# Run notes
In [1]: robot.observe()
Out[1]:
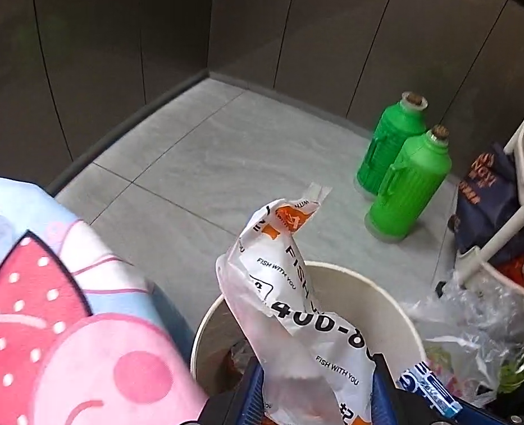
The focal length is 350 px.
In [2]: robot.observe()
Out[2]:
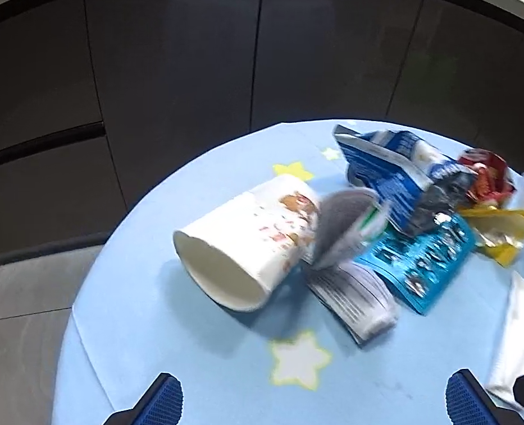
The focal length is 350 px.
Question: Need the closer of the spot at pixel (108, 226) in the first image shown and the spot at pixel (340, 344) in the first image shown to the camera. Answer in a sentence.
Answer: Comparing the spot at pixel (108, 226) in the first image shown and the spot at pixel (340, 344) in the first image shown, the smaller distance from the camera belongs to the spot at pixel (340, 344) in the first image shown.

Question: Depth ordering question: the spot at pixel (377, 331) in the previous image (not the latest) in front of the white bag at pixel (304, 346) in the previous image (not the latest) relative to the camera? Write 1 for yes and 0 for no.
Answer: 0

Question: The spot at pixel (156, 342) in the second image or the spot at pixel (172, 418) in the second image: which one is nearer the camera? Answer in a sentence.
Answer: Measured from the camera, the closer of the spot at pixel (156, 342) in the second image and the spot at pixel (172, 418) in the second image is the spot at pixel (172, 418) in the second image.

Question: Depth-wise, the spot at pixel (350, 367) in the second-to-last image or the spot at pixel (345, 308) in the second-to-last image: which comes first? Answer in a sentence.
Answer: In the comparison between the spot at pixel (350, 367) in the second-to-last image and the spot at pixel (345, 308) in the second-to-last image, the closer to the camera is the spot at pixel (350, 367) in the second-to-last image.

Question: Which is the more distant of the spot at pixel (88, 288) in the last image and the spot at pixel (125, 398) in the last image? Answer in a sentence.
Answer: Of the spot at pixel (88, 288) in the last image and the spot at pixel (125, 398) in the last image, the one sitting further away is the spot at pixel (88, 288) in the last image.

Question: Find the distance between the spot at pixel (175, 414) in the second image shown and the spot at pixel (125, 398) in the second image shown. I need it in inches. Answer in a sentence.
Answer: The distance from the spot at pixel (175, 414) in the second image shown to the spot at pixel (125, 398) in the second image shown is 3.5 in.

